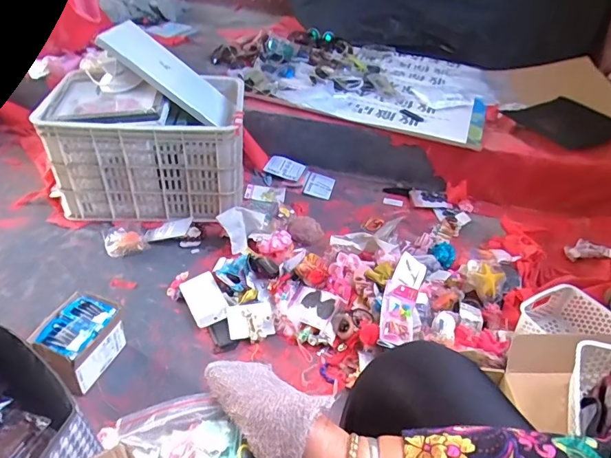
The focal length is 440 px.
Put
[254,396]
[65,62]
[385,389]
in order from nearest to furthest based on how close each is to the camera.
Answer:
[254,396] < [385,389] < [65,62]

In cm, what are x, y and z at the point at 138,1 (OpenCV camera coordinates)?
(-92.5, -126.0, 241.8)

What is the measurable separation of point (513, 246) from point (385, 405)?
985mm

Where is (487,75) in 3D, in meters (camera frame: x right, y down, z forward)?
(0.817, -0.687, 1.959)

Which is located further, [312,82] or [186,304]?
[312,82]

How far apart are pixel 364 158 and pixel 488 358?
2.794 feet

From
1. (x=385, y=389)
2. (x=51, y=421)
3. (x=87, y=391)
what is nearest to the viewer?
(x=385, y=389)

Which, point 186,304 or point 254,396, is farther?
point 186,304

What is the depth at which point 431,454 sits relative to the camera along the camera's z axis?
0.991ft

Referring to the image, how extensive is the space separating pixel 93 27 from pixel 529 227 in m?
1.721

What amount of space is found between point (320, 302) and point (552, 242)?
83.4 centimetres

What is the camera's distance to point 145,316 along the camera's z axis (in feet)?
3.308

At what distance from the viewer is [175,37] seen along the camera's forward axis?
6.998 feet

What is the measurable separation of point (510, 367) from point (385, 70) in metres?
1.504

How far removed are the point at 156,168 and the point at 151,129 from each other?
0.118m

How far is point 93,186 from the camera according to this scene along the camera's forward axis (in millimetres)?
1197

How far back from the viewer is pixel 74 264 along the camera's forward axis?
1.120m

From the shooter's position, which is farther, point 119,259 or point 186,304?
point 119,259

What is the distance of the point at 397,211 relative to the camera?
4.717 ft

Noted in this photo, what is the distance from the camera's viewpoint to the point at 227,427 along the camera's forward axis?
33.8 cm

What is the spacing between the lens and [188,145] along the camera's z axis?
115.4cm

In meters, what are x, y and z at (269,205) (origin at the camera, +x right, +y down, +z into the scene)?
(-0.110, -0.070, 1.324)

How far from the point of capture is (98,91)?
120.7 centimetres
